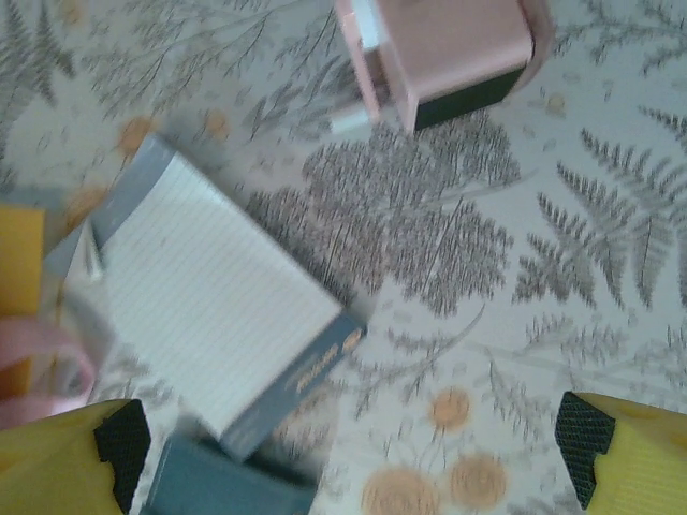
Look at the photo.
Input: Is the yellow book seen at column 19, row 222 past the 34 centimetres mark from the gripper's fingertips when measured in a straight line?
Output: No.
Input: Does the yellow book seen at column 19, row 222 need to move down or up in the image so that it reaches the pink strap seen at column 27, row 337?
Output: down
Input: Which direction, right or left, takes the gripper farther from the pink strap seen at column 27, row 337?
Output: right
